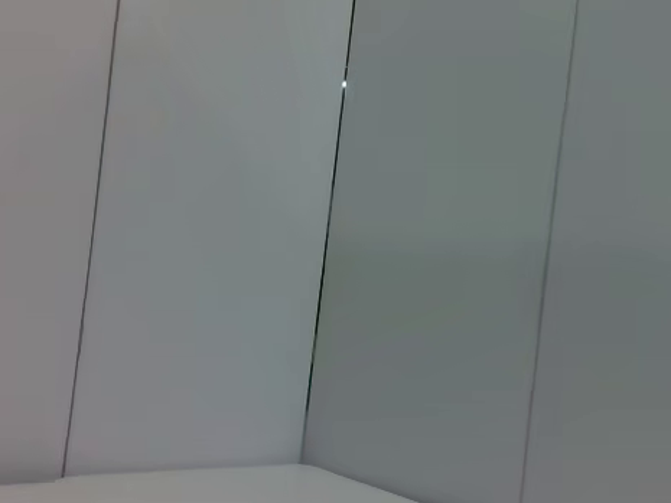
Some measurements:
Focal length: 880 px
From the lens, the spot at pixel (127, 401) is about 1104 mm away.
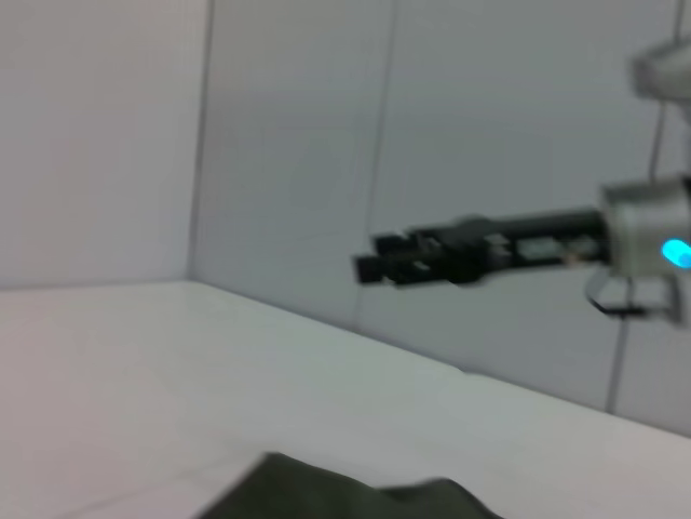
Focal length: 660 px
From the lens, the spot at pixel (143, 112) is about 1096 mm away.
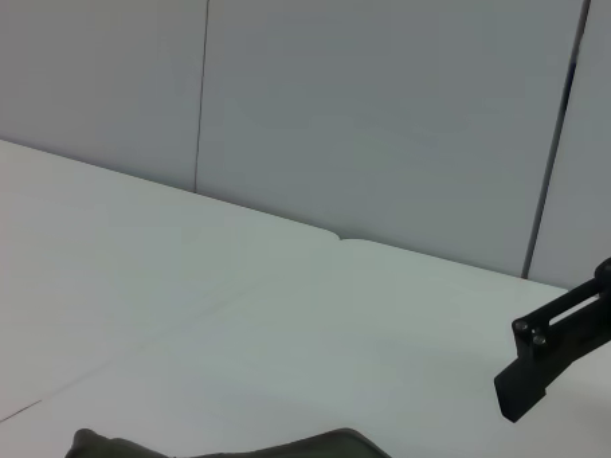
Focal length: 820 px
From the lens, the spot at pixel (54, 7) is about 972 mm away.
